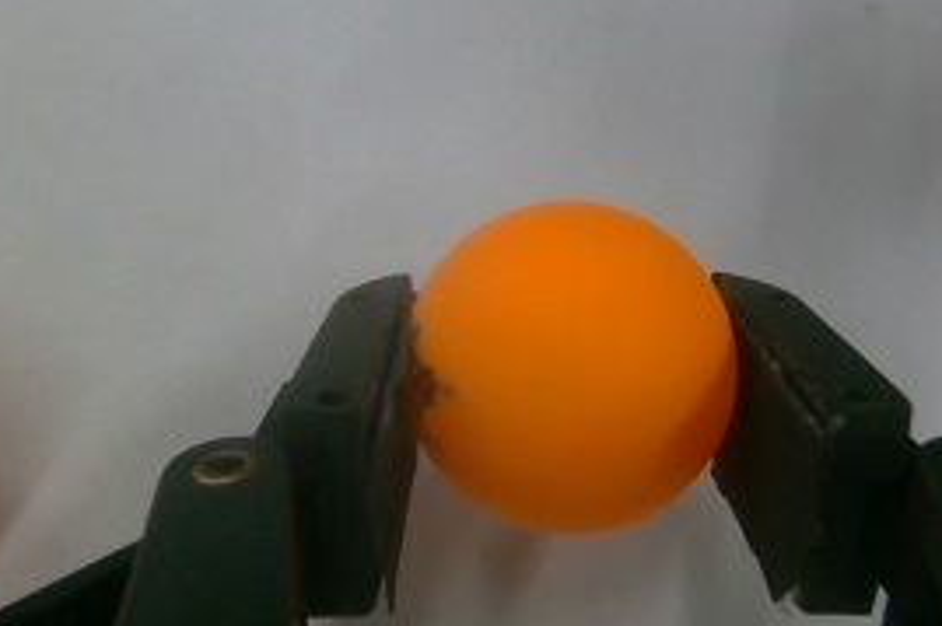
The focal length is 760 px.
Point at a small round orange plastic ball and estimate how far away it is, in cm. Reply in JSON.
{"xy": [576, 365], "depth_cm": 6.8}
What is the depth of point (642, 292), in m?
0.071
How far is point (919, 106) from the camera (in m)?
0.195
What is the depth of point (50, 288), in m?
0.125
